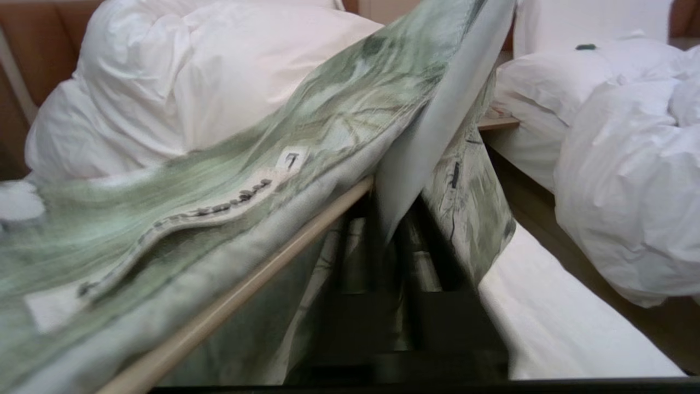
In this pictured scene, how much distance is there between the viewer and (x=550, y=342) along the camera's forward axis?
18.61 inches

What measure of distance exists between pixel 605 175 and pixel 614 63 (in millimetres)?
489

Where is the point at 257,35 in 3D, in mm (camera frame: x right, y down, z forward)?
(-210, -374, 799)

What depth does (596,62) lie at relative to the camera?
1122 mm

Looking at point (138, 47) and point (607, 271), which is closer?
point (138, 47)

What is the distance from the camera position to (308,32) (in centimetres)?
84.9

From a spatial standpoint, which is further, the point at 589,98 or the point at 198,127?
the point at 589,98

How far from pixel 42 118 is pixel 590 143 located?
4.576ft

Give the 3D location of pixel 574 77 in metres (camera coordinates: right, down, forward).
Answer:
(0.693, -0.383, 1.092)

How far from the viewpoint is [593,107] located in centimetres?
97.0

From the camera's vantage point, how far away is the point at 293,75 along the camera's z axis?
29.99 inches

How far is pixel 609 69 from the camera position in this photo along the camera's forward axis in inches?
43.09

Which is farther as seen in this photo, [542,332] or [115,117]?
[115,117]

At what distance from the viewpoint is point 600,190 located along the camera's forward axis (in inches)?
34.51

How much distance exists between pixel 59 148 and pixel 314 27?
0.660m

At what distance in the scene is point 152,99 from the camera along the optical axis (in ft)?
2.358

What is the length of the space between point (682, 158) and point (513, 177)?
0.770m
